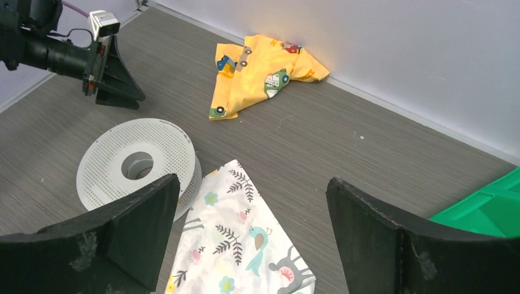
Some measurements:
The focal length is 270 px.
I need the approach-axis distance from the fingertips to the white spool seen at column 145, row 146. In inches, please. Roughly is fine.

8 in.

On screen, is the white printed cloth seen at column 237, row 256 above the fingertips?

No.

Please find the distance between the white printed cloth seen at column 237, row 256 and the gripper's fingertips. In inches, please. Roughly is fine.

13 in.

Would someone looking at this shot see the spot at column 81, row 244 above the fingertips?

No.

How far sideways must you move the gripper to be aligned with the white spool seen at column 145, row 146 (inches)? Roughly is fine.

Left: 7 in.

